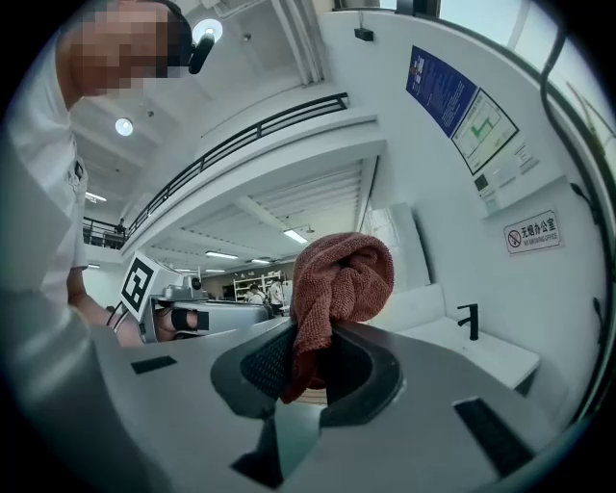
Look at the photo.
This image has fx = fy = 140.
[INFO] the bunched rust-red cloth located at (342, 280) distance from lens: 0.3 feet
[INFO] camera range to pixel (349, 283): 0.3 feet
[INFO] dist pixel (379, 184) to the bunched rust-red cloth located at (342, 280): 6.8 feet
